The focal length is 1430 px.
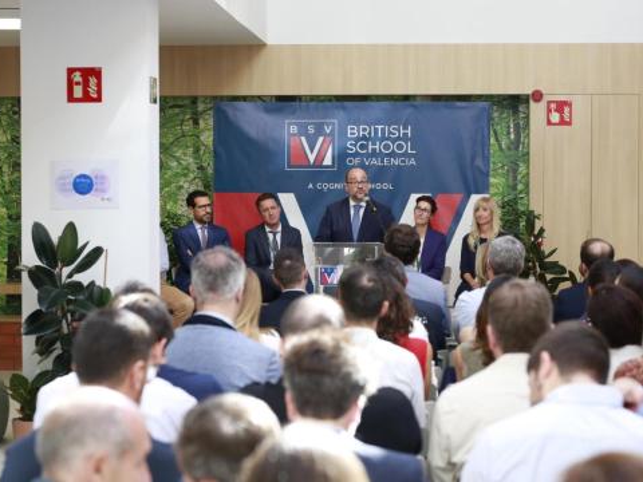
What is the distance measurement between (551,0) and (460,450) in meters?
9.12

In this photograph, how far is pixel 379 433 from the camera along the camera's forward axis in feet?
14.7

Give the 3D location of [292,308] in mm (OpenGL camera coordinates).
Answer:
(-95, -224, -4756)

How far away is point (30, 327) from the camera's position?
28.9 feet

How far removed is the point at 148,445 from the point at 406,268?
17.3 ft

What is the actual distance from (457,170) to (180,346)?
8161 mm

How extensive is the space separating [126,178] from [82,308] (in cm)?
99

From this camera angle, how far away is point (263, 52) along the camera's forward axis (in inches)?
518

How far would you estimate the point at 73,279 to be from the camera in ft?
30.0

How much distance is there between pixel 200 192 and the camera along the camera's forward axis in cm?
1225

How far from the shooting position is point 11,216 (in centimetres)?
1389

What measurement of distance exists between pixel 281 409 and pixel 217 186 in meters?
8.61

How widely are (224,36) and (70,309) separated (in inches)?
173

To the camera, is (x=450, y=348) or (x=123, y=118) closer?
(x=450, y=348)

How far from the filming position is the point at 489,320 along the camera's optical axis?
4.73 metres

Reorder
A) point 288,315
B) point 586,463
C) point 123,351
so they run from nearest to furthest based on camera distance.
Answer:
1. point 586,463
2. point 123,351
3. point 288,315

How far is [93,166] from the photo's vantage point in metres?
9.16

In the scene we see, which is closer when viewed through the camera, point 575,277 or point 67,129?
point 67,129

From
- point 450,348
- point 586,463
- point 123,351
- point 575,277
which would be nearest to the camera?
point 586,463

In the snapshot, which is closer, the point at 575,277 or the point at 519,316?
the point at 519,316

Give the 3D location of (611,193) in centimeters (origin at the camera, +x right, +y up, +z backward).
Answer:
(264, 43, -1301)

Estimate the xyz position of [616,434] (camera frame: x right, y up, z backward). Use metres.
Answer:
(0.74, -0.49, -3.58)

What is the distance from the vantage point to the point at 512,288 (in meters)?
4.65
